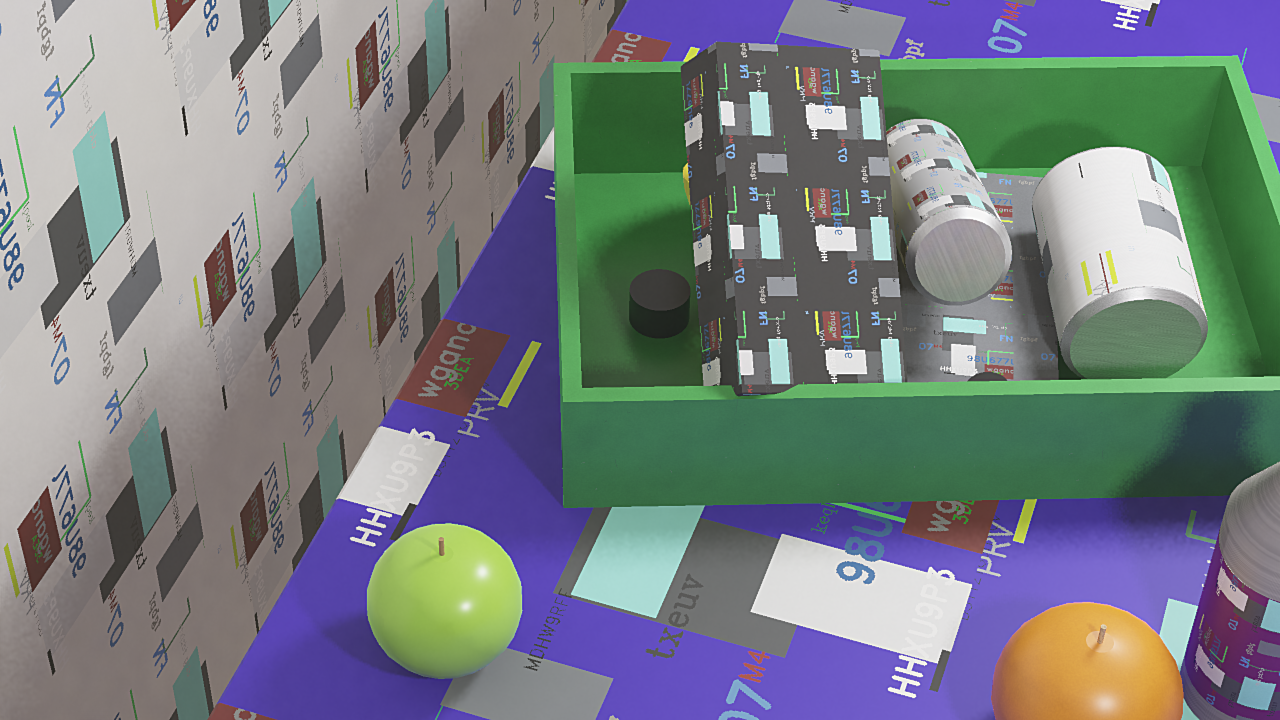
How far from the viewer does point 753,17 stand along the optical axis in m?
1.49

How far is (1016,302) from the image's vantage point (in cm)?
128.0

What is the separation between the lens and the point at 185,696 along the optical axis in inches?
68.98

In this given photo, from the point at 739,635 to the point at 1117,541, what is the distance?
0.648 ft

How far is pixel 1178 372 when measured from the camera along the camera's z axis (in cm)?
127.7

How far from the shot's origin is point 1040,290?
1.29 meters

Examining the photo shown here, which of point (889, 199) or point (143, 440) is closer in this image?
point (889, 199)

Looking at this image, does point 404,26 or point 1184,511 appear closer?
point 1184,511

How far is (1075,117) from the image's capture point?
136.7 cm

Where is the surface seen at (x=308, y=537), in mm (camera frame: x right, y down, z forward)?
(-262, 140, 1923)

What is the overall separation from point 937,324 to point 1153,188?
131 millimetres

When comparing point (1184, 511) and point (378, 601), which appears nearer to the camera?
point (378, 601)

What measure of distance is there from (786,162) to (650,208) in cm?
19.2

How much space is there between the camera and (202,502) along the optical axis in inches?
66.65

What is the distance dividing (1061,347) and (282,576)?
836 millimetres

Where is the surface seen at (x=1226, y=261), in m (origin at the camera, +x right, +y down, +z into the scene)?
(0.322, -0.054, 1.339)

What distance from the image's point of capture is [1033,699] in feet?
3.44
